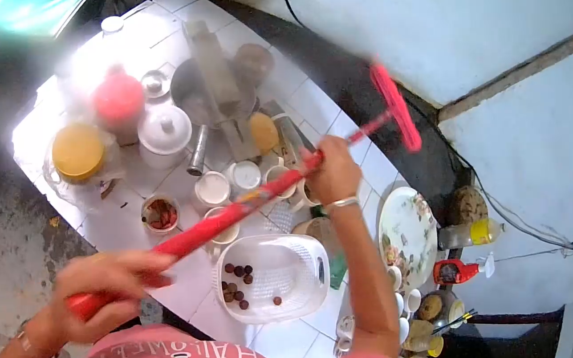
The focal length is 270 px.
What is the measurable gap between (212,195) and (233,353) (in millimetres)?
318

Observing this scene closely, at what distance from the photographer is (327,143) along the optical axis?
422mm

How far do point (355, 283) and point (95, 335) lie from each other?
0.338 meters

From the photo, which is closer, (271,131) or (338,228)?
(338,228)

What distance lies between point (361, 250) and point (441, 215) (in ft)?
2.612

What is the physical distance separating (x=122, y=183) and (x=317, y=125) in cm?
54.8

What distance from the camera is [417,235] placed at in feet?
2.889

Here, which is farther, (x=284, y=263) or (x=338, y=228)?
(x=284, y=263)

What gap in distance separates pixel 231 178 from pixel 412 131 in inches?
26.16

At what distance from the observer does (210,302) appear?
0.514 m

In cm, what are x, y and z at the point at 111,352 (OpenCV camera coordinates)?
(-16.8, 17.2, 18.7)

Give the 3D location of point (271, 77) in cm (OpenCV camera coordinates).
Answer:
(-3.9, -28.9, 74.3)

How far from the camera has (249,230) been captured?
597 millimetres

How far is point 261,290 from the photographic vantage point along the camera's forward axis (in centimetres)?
56.6

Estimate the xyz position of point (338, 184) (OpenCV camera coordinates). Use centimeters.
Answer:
(7.5, 0.8, 39.4)

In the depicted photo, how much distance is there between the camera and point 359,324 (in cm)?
35.5

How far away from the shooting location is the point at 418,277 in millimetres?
822

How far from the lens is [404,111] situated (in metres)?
0.855

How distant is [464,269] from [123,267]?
39.25 inches

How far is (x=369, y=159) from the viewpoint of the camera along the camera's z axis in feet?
2.845
